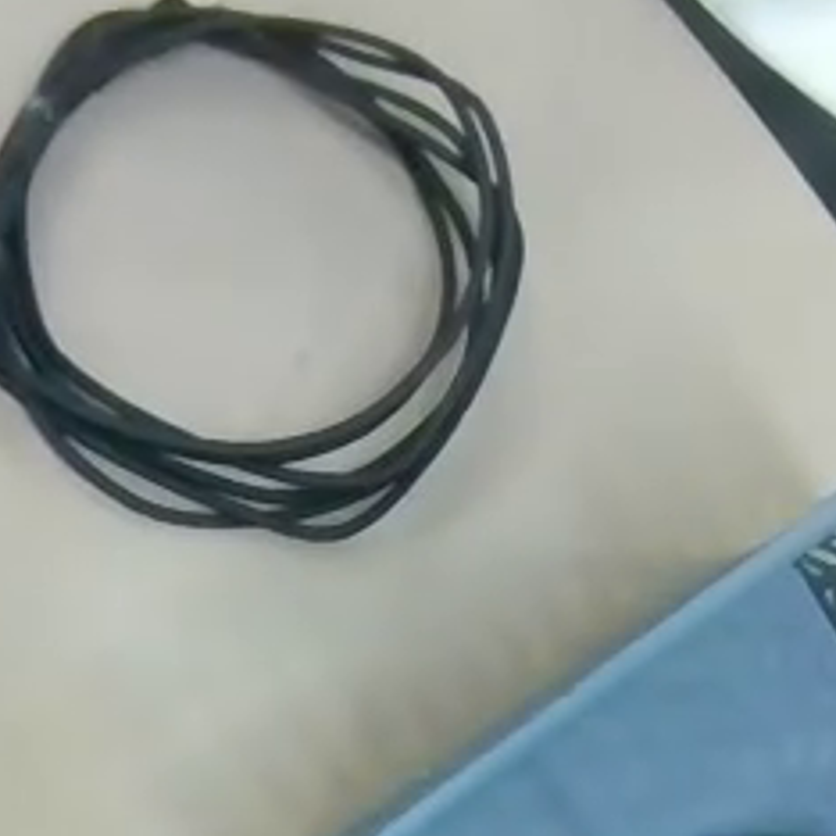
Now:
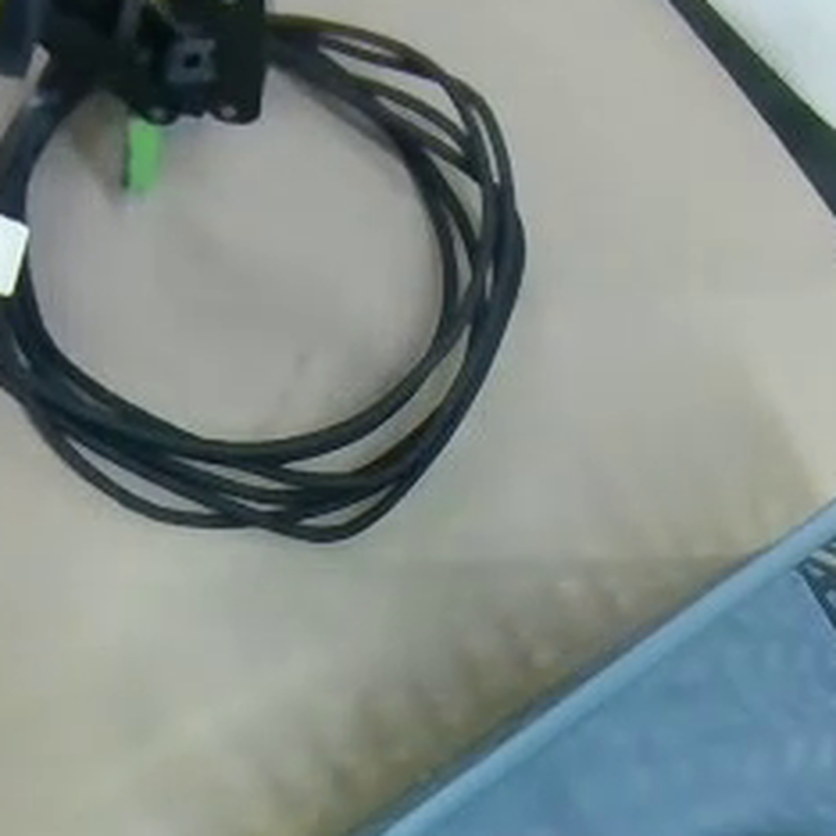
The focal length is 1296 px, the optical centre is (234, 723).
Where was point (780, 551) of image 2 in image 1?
[777, 549]
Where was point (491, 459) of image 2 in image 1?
[489, 458]
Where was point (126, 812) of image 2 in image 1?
[126, 811]
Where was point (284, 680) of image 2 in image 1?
[283, 679]
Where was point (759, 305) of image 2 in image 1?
[756, 304]
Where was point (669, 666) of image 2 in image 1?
[668, 664]
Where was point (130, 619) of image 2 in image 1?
[130, 619]
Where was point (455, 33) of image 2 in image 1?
[453, 35]
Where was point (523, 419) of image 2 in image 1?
[521, 419]
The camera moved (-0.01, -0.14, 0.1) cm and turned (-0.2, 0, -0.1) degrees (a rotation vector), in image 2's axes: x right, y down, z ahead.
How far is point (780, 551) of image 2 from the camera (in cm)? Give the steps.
Match in image 1: (777, 549)
Lens distortion: too large to triangulate
Depth ≈ 26.0 cm
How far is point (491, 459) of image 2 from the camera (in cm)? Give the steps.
Match in image 1: (489, 458)
Lens distortion: small
With the camera's turn undone = (489, 458) rotated by (0.2, 0, 0.1) degrees = (490, 454)
Disparity in y = 454 − 459 = -5 px, too small to triangulate
Depth ≈ 38.4 cm
